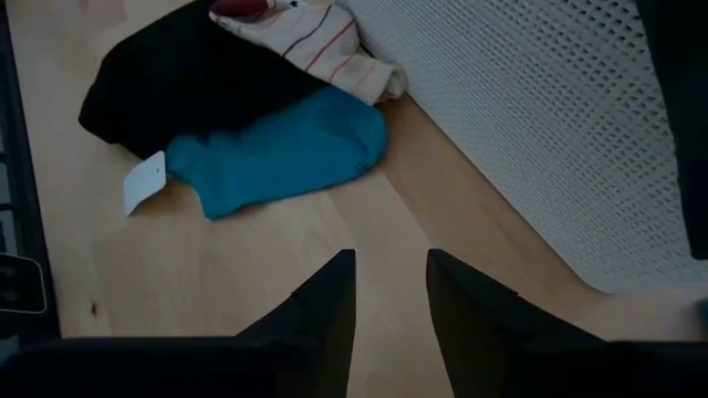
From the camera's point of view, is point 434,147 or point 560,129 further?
point 434,147

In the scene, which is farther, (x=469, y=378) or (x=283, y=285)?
(x=283, y=285)

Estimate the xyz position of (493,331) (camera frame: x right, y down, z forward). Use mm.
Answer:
(25, 23, 63)

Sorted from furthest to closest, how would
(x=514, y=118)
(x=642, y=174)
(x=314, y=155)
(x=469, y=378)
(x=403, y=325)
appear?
(x=314, y=155), (x=403, y=325), (x=514, y=118), (x=642, y=174), (x=469, y=378)

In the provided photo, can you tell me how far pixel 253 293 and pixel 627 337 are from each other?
0.234 metres

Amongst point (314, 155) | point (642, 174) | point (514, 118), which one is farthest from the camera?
point (314, 155)

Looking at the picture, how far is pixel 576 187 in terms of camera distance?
17.6 centimetres

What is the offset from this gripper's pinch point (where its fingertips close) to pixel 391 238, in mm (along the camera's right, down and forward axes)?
(15, 8, 141)

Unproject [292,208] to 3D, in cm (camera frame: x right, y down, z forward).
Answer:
(-4.6, 0.6, 26.7)

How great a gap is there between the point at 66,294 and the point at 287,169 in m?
0.182

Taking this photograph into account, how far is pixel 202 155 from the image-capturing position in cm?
28.2

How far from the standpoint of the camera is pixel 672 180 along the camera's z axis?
130mm

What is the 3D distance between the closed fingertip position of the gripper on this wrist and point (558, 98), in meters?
0.108

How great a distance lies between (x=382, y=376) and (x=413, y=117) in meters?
0.190

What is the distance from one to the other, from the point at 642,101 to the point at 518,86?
57 millimetres

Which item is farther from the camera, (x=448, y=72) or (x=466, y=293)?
(x=448, y=72)

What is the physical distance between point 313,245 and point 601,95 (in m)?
0.185

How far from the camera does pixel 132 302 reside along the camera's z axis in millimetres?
249

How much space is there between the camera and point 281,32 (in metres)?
0.275

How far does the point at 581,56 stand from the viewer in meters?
0.131

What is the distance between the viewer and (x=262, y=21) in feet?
0.941

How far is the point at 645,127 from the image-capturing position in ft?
0.412

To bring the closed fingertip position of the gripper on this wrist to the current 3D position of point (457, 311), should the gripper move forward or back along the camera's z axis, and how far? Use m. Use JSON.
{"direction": "back", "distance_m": 0.029}

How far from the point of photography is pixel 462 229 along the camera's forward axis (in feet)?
0.813

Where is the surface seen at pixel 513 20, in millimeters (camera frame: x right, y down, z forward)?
(67, -76, 150)

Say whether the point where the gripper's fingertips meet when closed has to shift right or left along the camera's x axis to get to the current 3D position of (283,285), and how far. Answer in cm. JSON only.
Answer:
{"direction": "left", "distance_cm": 5.8}

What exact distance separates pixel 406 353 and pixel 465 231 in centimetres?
8.9
